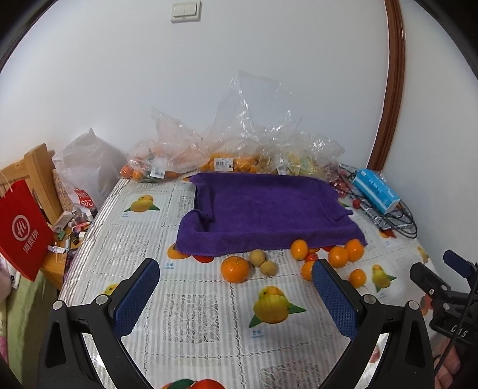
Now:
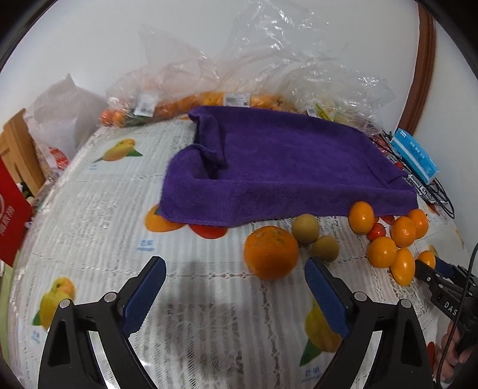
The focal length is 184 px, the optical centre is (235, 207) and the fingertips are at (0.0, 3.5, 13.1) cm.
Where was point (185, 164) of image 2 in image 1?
[190, 222]
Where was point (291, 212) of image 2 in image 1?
[249, 248]
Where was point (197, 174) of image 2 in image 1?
[197, 228]
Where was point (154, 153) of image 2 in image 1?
[168, 209]
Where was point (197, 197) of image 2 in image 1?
[197, 240]
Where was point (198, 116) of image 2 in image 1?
[196, 185]
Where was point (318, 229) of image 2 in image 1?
[266, 257]
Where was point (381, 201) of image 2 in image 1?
[319, 237]
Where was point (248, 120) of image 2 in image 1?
[230, 182]
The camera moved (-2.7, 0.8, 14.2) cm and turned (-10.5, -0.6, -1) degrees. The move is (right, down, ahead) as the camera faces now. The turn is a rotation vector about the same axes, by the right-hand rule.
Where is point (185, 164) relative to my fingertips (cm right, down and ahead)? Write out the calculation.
In image 1: (190, 222)
Lens distortion: too large to triangulate
Estimated depth ≈ 16.1 cm
Right of the camera ≈ -4.6 cm
Down from the camera ≈ -4.0 cm
Offset = (right, down, depth) - fingertips = (-4.6, -4.0, 16.1) - (0.0, 3.5, 13.1) = (-4.6, -7.5, 3.0) cm
Would the fingertips close on that exact spot? no
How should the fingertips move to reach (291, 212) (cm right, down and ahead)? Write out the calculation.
In image 1: (249, 248)
Lens distortion: small
Corrected for the turn = (249, 248) rotated by (10.5, 0.6, 1) degrees = (250, 214)
Disparity in x = 250 - 291 = -41 px
Pixels from centre = 250 - 235 = 15 px
Depth = (focal length × move right - pixels from centre × move ahead) / disparity = (184 × (-2.7) - 15 × 14.2) / (-41) = (-496.8 - 213) / (-41) = -709.8 / (-41) = 17.3 cm
Right of the camera ≈ 5.4 cm
Down from the camera ≈ 0.4 cm
Offset = (right, down, depth) - fingertips = (5.4, 0.4, 17.3) - (0.0, 3.5, 13.1) = (5.4, -3.1, 4.2) cm
Would the fingertips close on that exact spot? no
